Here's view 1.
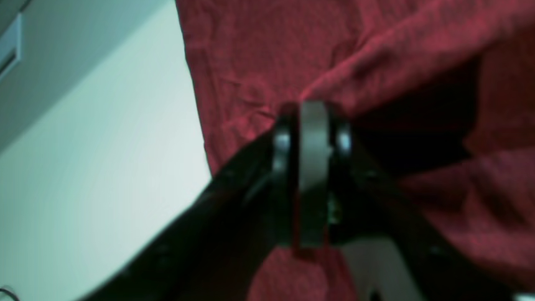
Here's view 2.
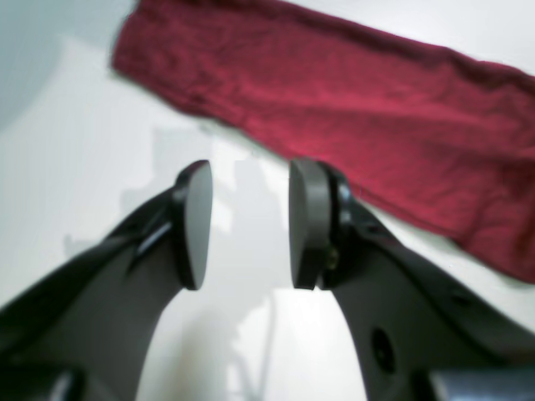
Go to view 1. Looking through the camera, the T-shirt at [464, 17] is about 129 mm away.
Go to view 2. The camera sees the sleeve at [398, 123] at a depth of 217 mm.
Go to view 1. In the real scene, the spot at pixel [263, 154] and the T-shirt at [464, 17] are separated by 103 mm, point to point.
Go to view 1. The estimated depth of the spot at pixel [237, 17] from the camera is 226 mm.
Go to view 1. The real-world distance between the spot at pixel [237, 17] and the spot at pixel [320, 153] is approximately 163 mm.
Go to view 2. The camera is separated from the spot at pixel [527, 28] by 234 mm.
